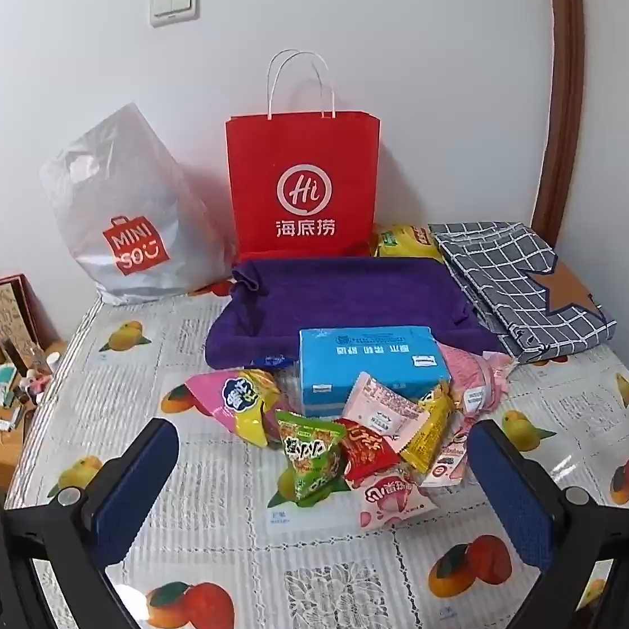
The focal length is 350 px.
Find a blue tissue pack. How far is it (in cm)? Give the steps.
Position in the image: (402, 358)
Opposite edges: (300, 373), (446, 366)
Span in the image = sqrt((446 - 300)^2 + (373 - 366)^2) = 146 px
Actual span: about 15.3 cm
Depth = focal length * actual span / span in the image = 350 * 15.3 / 146 = 36.7 cm
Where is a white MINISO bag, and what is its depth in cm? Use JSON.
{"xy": [132, 222], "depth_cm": 43.9}
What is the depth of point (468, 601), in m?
0.200
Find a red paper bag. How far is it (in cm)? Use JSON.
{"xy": [301, 172], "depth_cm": 48.7}
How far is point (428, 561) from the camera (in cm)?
23.6
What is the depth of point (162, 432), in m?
0.095
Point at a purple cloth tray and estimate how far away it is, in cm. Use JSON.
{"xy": [279, 299], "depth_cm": 53.4}
